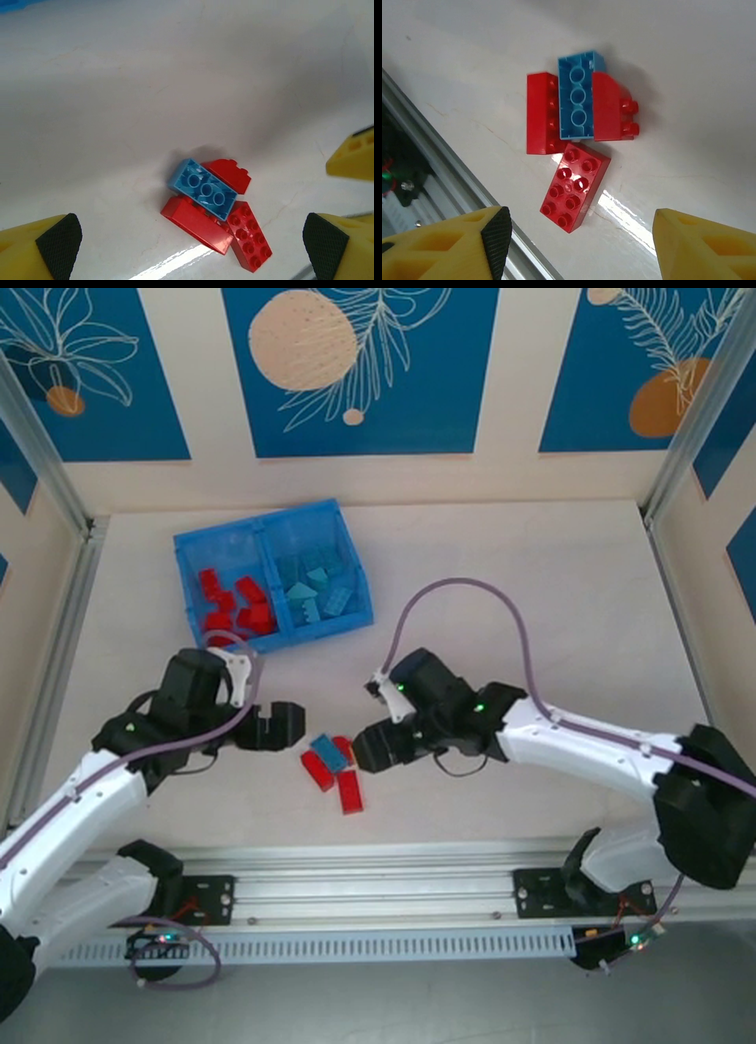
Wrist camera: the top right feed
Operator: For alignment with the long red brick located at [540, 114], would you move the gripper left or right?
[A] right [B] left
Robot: B
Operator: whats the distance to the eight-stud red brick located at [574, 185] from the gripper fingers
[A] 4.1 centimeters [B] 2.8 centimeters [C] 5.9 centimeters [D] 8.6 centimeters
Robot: D
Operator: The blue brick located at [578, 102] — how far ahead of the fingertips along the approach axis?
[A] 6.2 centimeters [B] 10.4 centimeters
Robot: B
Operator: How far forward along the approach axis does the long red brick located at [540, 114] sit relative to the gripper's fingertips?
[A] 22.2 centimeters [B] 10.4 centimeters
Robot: B
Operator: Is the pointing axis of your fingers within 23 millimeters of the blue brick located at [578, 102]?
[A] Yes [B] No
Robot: A
